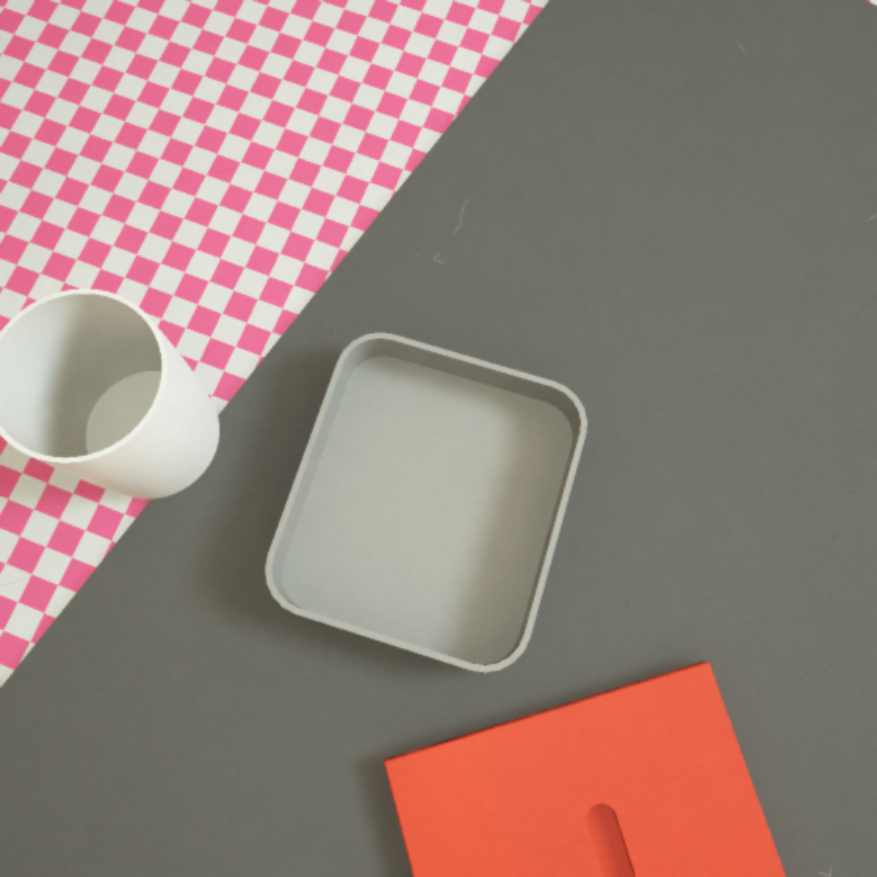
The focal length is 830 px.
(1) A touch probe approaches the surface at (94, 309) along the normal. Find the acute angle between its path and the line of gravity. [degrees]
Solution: 90 deg
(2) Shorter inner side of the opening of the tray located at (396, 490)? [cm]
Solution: 9.1 cm
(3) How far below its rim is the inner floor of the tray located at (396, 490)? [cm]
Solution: 1.9 cm
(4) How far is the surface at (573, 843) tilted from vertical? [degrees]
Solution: 90 deg
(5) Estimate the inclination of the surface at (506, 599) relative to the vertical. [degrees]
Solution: 90 deg
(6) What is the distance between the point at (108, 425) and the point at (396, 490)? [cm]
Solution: 11.5 cm
